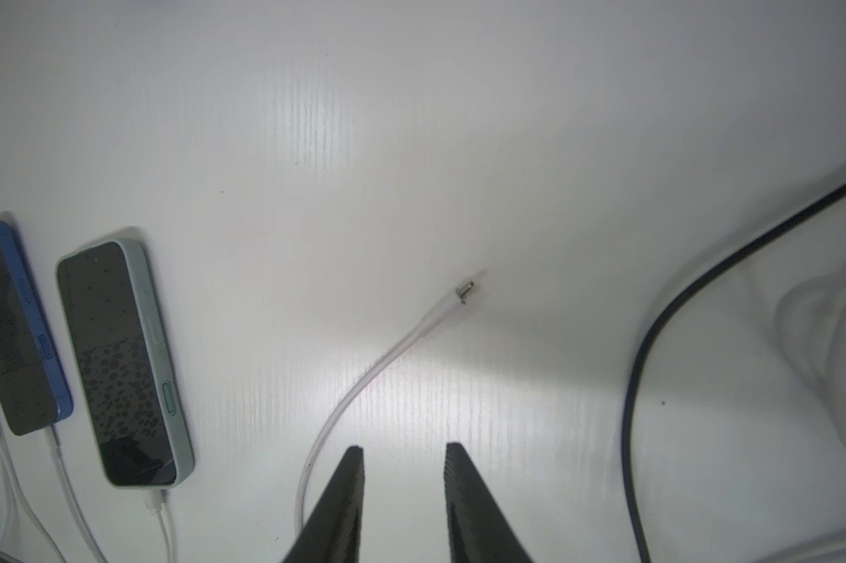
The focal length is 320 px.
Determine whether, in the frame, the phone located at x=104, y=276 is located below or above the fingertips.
above

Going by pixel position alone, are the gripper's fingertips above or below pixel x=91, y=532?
above

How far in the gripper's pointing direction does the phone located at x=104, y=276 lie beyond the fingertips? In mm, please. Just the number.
117

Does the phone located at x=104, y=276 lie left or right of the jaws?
left

